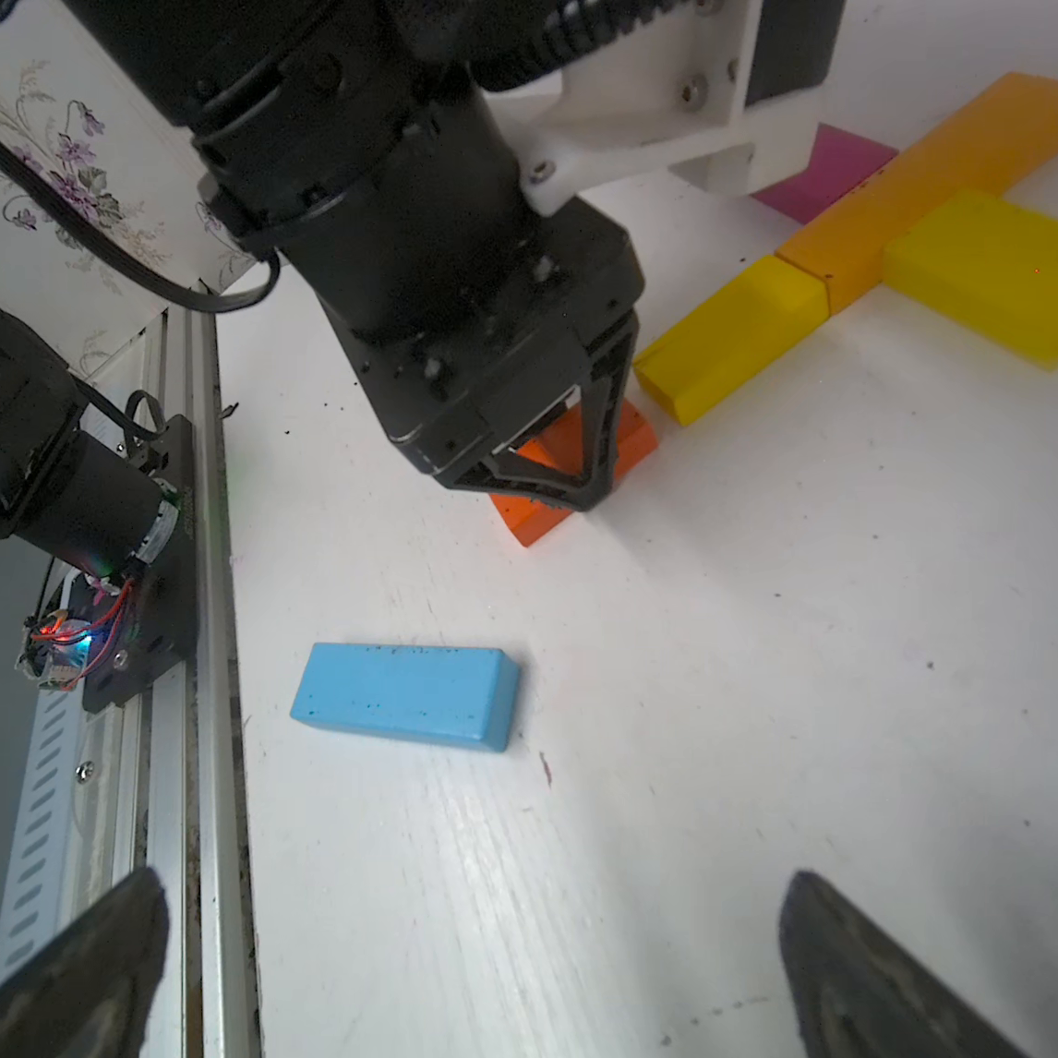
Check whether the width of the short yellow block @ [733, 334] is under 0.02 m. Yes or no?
no
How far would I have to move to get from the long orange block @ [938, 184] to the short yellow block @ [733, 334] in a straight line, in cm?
approximately 7.5 cm
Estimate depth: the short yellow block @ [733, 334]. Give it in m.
approximately 0.217 m
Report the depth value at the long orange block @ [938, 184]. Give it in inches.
approximately 8.0 in
